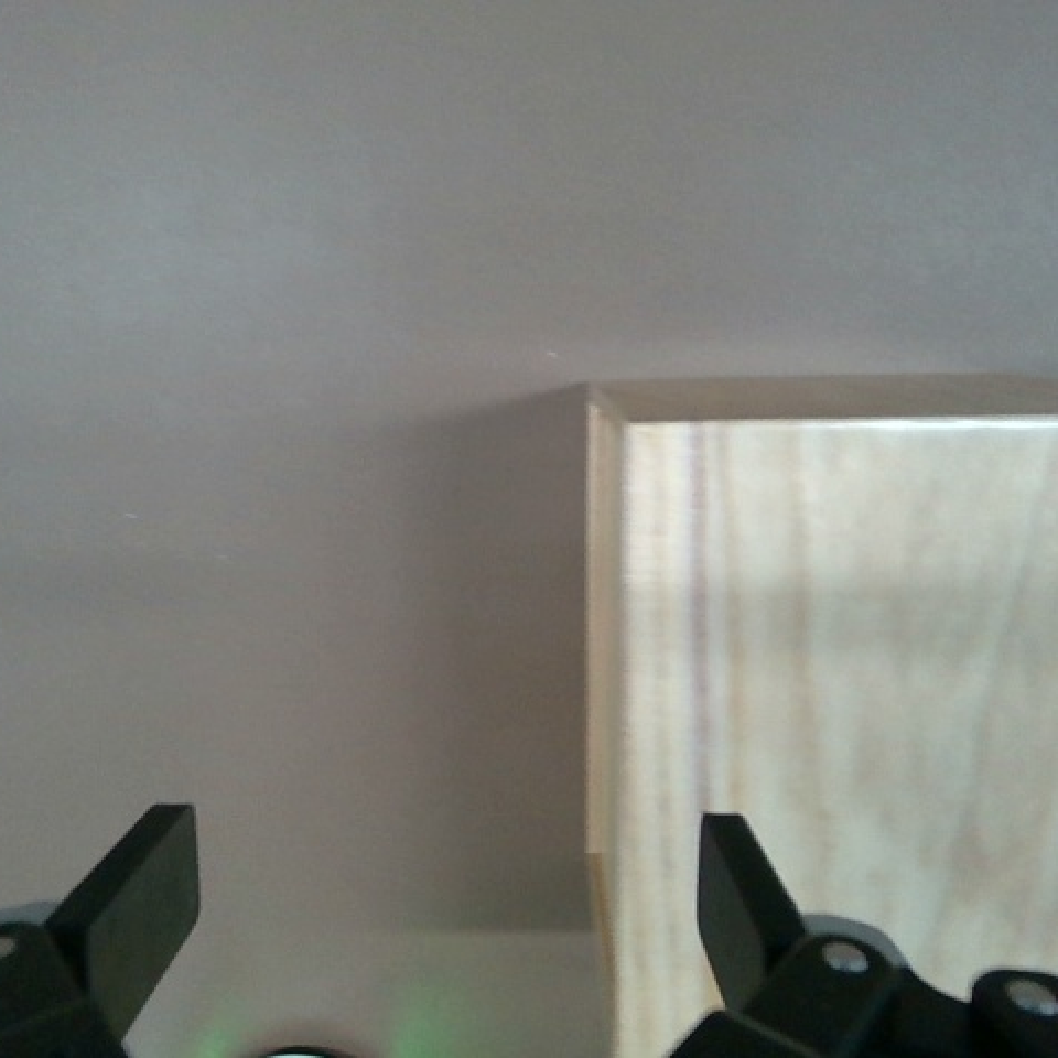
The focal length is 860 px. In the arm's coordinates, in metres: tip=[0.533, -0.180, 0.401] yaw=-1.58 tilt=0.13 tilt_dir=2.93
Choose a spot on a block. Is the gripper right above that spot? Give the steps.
Block: at (895, 607)
Going straight down, the gripper lands at: (503, 499)
Offset right in the picture ~ 0.168 m
Offset up in the picture ~ -0.011 m
Picture right, in the arm's axes = (cos(yaw), sin(yaw)) = (cos(-1.58), sin(-1.58)) = (-0.009, -1.000)
Picture up, in the arm's axes = (-sin(yaw), cos(yaw)) = (1.000, -0.009)
Move = offset right * picture right + offset up * picture up = 0.168 * (-0.009, -1.000) + (-0.011) * (1.000, -0.009) = (-0.013, -0.168) m
Goal = tip + move = (0.533, -0.180) + (-0.013, -0.168) = (0.520, -0.348) m
Length of the move = sqrt((-0.013)**2 + (-0.168)**2) = 0.169 m
Lined up (within 0.02 m)? 0.169 >= 0.02, so no
